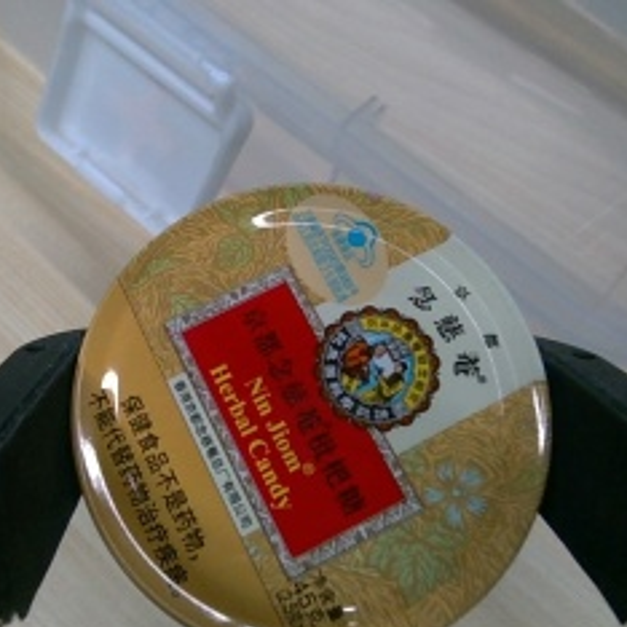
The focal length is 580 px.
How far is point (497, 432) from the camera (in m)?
0.08
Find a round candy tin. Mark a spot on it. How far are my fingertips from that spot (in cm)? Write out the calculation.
Where the fingertips would meet: pixel (286, 355), depth ≈ 11.2 cm
Round candy tin: pixel (314, 405), depth ≈ 7.8 cm
Forward = object depth − fingertip depth = 7.8 − 11.2 = -3.4 cm
Right of the fingertips ≈ 0.1 cm
Down from the fingertips ≈ 0.5 cm
Distance = √(forward² + right² + down²) = √((-3.4)² + 0.1² + 0.5²) = 3.4 cm
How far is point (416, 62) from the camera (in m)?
0.28
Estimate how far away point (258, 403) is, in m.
0.08
